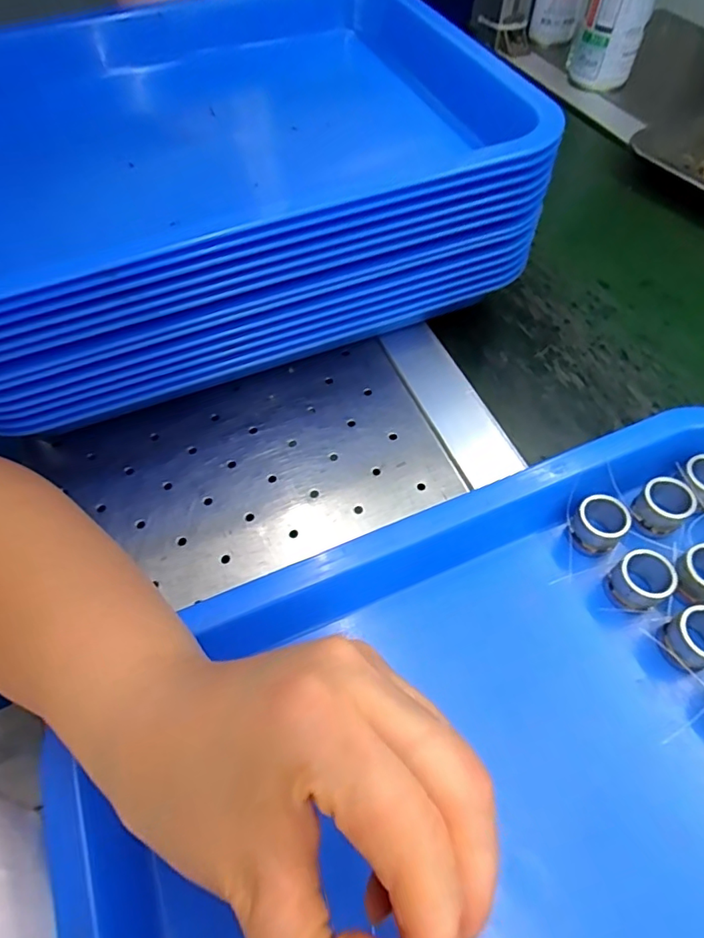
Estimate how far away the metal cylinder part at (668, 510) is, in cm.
27.8
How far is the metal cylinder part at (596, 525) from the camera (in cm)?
27.6
